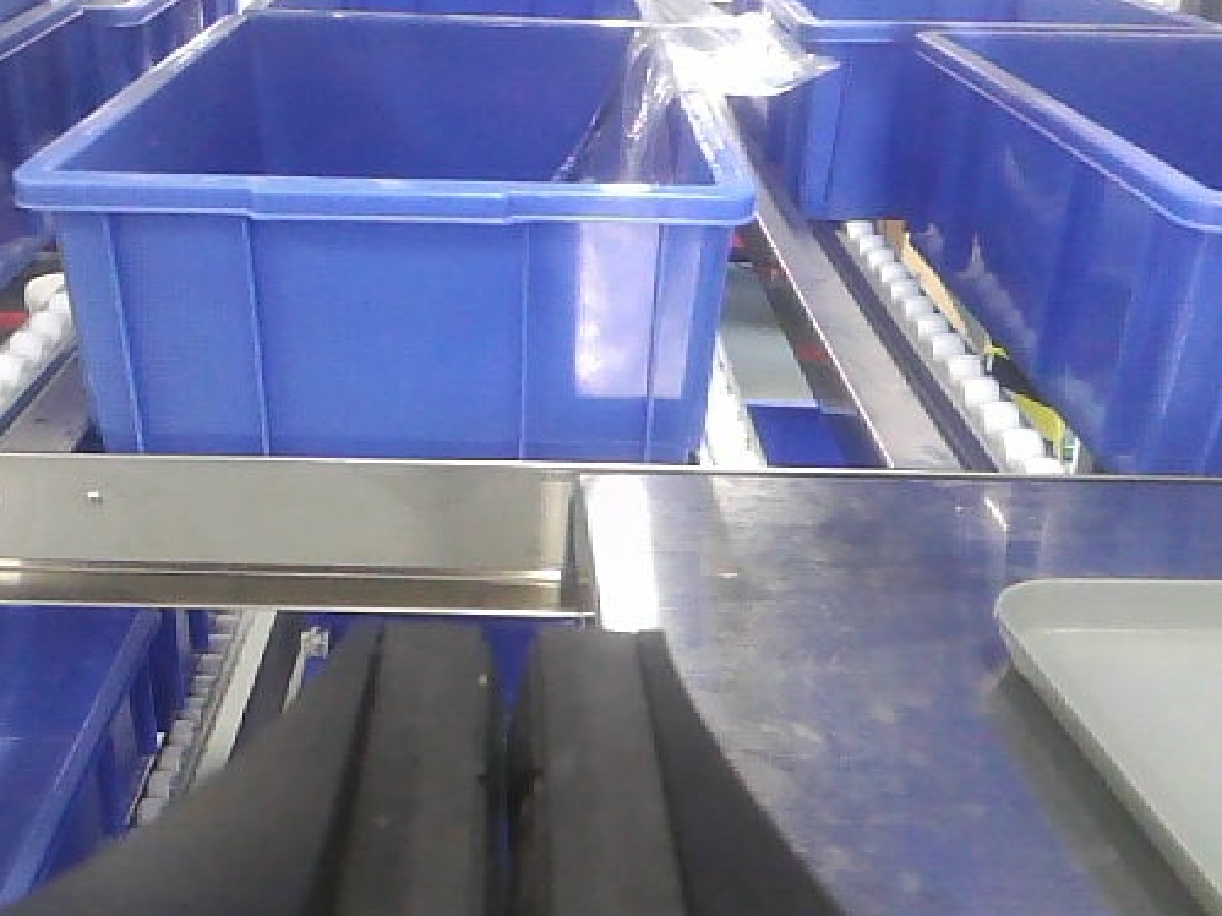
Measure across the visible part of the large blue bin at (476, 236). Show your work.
Physical size ≈ 32.3 cm
Edge pixels: (58, 227), (729, 242)
Apparent size = √((729 - 58)² + (242 - 227)²) = 671 px
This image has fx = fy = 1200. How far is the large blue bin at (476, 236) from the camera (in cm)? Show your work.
Distance = focal length × physical size / apparent size = 1200 × 32.3 / 671 = 57.8 cm
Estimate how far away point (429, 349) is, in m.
0.62
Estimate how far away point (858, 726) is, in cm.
40.2
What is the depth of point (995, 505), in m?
0.55
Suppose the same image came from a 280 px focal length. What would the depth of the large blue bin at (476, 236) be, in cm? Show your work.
Distance = focal length × physical size / apparent size = 280 × 32.3 / 671 = 13.5 cm
